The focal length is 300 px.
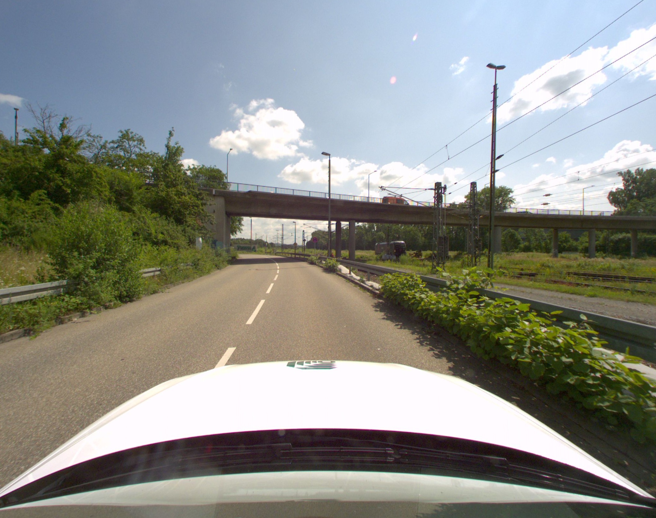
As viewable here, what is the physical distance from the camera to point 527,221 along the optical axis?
59619mm

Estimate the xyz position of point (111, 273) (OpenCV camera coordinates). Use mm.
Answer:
(-6127, 415, 7986)

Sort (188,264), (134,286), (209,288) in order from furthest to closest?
1. (188,264)
2. (209,288)
3. (134,286)

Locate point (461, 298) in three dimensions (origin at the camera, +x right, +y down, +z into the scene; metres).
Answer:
(2.07, 0.61, 4.88)

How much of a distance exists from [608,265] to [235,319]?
3404 centimetres

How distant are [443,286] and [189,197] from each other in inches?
929

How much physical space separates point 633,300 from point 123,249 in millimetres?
16667

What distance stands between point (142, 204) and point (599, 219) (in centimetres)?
7931

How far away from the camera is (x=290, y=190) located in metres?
36.2

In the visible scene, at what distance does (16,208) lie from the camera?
47.9ft

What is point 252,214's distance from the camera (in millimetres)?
43436

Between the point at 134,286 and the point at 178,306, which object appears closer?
the point at 178,306

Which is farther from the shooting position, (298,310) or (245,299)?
(245,299)

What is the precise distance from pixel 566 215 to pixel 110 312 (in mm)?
71078

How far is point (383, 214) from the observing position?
157ft

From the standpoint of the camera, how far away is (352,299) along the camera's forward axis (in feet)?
29.0

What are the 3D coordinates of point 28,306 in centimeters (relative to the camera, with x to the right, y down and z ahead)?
(-618, 96, 572)

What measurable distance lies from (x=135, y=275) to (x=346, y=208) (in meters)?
36.3

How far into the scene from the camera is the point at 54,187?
17.3m

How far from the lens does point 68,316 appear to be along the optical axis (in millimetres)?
6436

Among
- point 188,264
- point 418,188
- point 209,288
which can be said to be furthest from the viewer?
point 418,188

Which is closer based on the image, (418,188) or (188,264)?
(188,264)

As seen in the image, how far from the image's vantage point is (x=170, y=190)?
22756 millimetres
